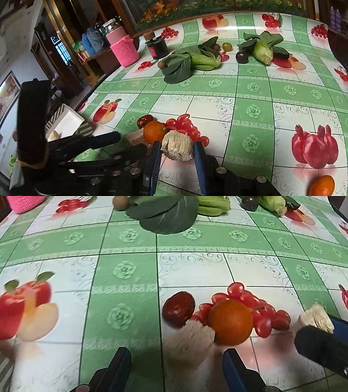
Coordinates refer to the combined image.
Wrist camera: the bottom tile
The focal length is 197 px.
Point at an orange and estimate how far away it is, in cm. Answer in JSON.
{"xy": [230, 322], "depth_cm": 12.0}
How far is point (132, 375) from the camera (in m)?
0.12
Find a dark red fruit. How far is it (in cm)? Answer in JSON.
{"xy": [178, 304], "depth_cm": 13.8}
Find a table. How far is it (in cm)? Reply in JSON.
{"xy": [127, 276], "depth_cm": 17.1}
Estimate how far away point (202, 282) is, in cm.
17.2
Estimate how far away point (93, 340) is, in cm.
13.5
